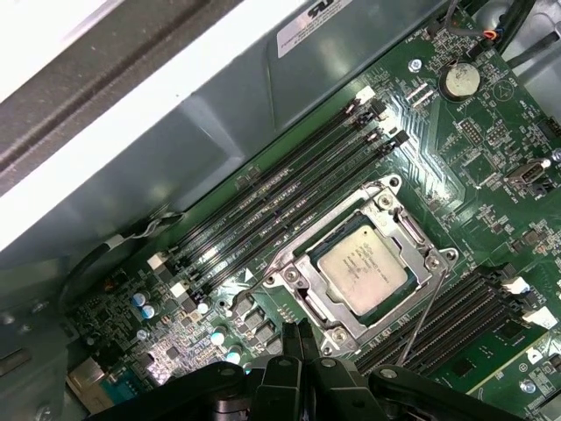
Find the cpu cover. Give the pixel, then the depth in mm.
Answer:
(309,279), 200 mm

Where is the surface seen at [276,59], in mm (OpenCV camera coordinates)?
(-1, -47, 104)

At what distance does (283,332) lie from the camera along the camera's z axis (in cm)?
14.8

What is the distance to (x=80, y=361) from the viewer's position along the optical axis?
0.636ft

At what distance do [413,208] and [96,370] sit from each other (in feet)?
0.659

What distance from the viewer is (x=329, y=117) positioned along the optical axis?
0.669ft

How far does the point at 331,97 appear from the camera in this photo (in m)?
0.204

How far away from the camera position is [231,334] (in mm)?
211

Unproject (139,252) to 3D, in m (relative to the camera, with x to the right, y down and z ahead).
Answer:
(-0.084, 0.021, 0.210)

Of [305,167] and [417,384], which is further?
[305,167]

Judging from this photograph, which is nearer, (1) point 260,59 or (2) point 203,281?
(1) point 260,59

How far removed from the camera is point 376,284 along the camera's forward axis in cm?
20.0

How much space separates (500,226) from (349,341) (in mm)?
114

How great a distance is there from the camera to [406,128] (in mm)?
205

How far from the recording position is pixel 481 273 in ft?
0.657

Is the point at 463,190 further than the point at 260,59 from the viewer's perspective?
Yes

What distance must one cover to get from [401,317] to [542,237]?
97 millimetres

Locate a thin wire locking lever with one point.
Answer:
[418, 323]
